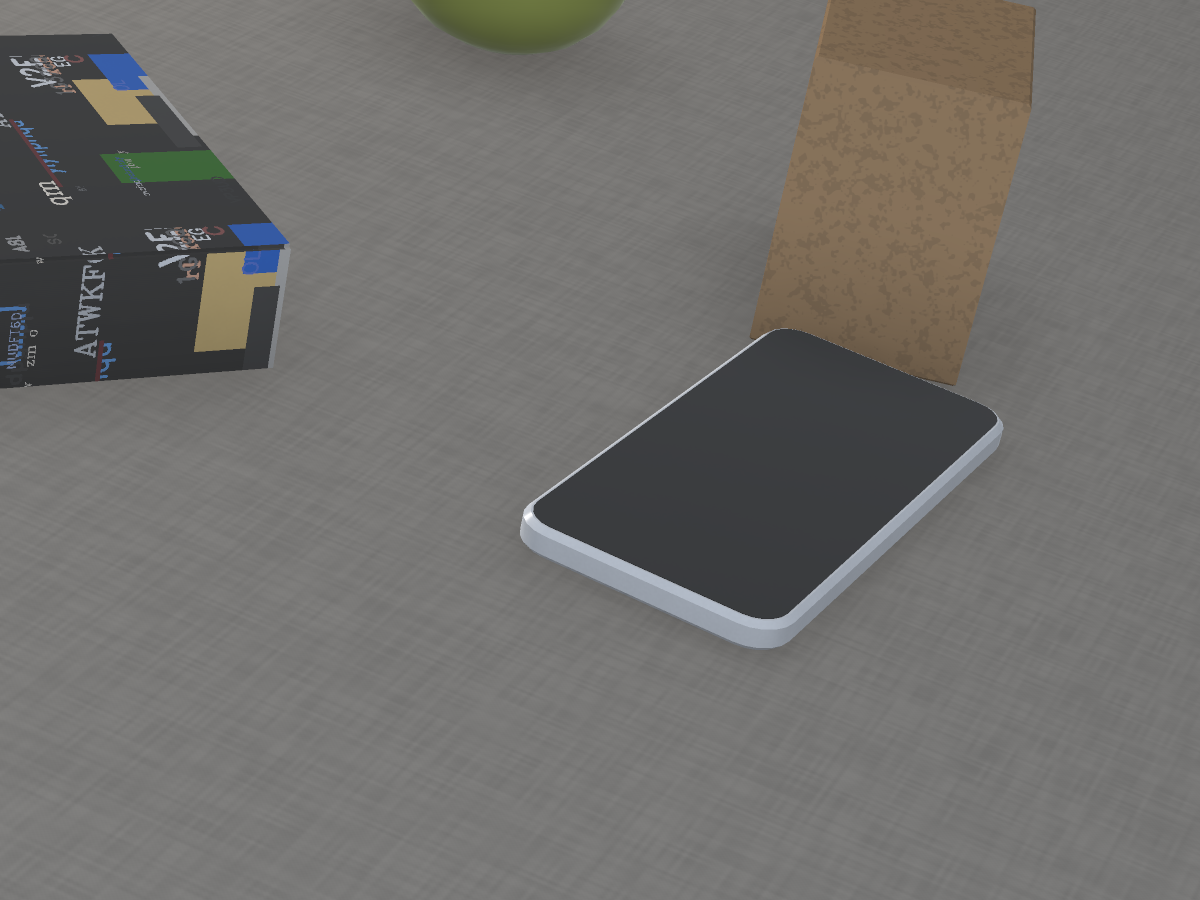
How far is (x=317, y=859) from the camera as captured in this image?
0.589m

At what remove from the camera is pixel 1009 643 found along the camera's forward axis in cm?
70.9

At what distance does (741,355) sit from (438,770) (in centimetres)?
20.8

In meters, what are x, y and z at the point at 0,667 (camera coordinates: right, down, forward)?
(-0.123, 0.045, 0.625)

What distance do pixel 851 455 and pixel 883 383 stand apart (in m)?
0.044

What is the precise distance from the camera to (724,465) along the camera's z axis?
2.431 ft

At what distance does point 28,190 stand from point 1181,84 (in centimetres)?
47.5

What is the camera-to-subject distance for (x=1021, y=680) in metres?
0.695

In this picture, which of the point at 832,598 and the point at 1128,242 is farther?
the point at 1128,242

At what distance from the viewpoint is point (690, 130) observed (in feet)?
3.098

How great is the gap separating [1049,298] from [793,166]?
121 millimetres

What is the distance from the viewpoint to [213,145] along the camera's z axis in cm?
86.9

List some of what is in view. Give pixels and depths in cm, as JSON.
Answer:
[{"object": "phone", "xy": [763, 487], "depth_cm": 73.5}]

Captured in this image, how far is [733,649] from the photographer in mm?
684

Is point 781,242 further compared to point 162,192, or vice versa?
point 781,242

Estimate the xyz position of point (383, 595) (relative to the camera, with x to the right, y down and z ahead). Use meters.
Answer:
(-0.048, 0.032, 0.676)

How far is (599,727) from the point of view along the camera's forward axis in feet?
2.121

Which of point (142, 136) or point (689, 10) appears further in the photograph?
point (689, 10)
